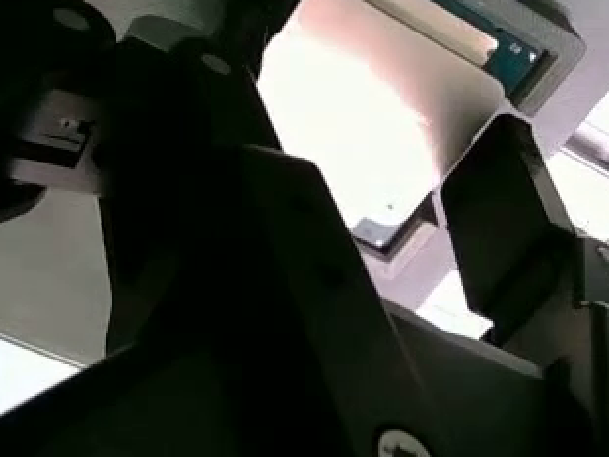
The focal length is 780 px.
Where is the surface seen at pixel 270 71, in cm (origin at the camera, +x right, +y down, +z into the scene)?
(-0.6, -2.8, 13.6)

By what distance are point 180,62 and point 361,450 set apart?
0.067 meters

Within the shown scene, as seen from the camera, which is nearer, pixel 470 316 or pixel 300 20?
pixel 300 20

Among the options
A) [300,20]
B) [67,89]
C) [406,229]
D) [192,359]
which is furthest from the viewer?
[406,229]

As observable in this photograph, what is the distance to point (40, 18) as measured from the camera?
0.340 feet

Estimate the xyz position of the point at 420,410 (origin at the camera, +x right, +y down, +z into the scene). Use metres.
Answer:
(0.010, 0.016, 0.072)

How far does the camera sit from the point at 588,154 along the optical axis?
174 mm

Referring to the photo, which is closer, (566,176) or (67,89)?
(67,89)

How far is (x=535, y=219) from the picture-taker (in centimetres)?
12.5

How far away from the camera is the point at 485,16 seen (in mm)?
135

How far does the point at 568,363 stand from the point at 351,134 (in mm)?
62

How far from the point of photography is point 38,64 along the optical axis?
9.7cm

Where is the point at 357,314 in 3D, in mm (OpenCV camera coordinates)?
(5, 8, 79)

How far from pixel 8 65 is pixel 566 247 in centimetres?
8.4

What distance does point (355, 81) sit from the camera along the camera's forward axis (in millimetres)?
138

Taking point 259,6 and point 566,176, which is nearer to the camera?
point 259,6

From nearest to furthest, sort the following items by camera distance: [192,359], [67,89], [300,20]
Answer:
[192,359] → [67,89] → [300,20]

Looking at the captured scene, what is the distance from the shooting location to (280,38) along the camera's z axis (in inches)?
5.24

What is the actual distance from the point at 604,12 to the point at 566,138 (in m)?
0.029

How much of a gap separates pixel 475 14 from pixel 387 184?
0.036m

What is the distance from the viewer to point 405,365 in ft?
0.251

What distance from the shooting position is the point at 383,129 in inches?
5.64

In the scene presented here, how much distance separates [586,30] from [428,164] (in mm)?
40
